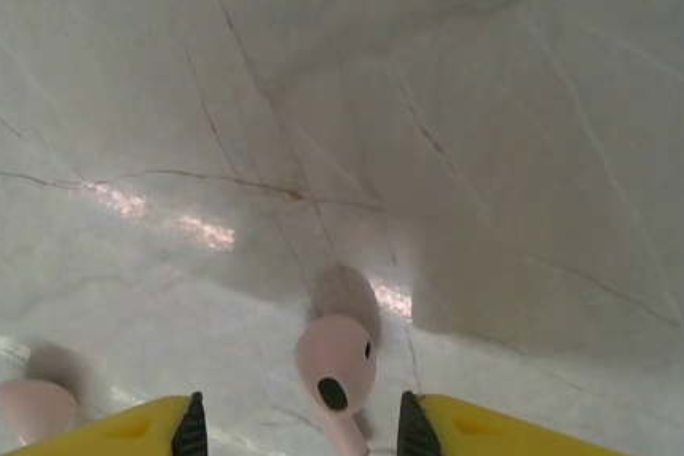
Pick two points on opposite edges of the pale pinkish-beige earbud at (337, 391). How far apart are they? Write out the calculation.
Real span ≈ 1.0 cm
Opposite edges: (314, 401), (373, 378)
Span in the image = √((373 - 314)² + (401 - 378)²) = 63 px
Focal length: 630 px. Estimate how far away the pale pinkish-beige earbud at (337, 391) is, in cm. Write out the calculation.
Depth = focal length × real span / span in the image = 630 × 1.0 / 63 = 10.0 cm
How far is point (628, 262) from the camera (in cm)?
9.3
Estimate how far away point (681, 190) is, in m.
0.088
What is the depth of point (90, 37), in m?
0.099
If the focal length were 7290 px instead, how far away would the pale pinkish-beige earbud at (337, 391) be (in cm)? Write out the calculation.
Depth = focal length × real span / span in the image = 7290 × 1.0 / 63 = 115.7 cm
